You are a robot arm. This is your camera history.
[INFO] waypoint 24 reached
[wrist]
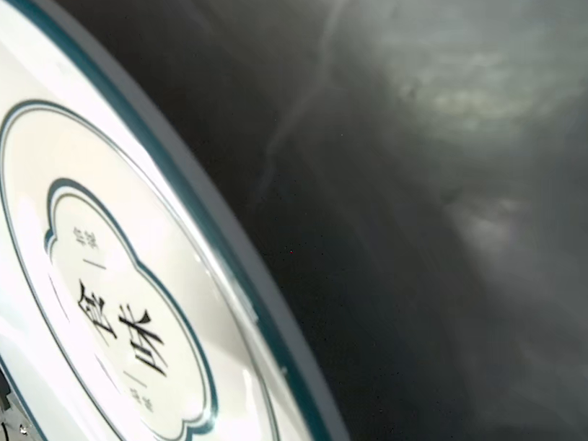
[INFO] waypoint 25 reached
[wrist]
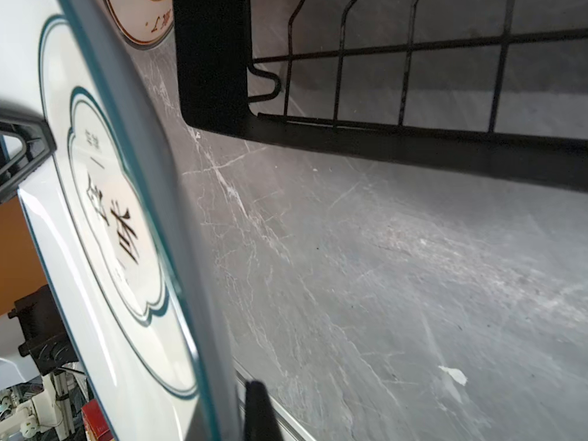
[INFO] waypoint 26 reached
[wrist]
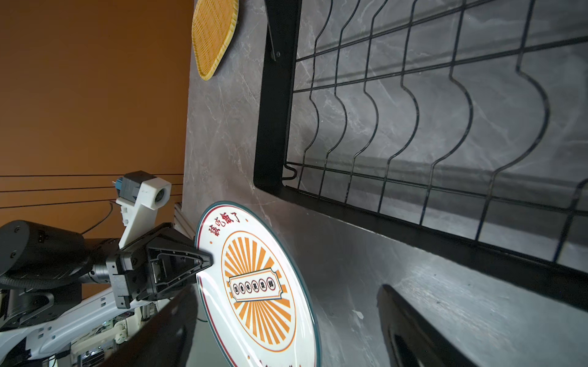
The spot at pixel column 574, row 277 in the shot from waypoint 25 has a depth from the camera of 18.0cm.
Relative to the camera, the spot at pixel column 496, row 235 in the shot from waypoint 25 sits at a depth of 19.5cm.
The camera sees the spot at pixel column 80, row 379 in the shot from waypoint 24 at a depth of 17.5cm.
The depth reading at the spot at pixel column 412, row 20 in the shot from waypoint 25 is 18.6cm.
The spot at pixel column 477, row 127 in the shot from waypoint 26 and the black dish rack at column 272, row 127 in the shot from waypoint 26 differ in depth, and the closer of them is the spot at pixel column 477, row 127 in the shot from waypoint 26.
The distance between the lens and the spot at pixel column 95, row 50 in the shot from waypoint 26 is 52.5cm.
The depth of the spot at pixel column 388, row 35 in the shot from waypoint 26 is 20.9cm.
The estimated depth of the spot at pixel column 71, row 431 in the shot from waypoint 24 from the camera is 19.5cm.
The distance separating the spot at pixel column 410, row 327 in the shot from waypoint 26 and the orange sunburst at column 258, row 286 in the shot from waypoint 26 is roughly 17.7cm.
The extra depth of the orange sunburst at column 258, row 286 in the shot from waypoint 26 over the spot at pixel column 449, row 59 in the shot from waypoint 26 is 4.5cm.
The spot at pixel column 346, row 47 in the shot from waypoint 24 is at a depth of 6.6cm.
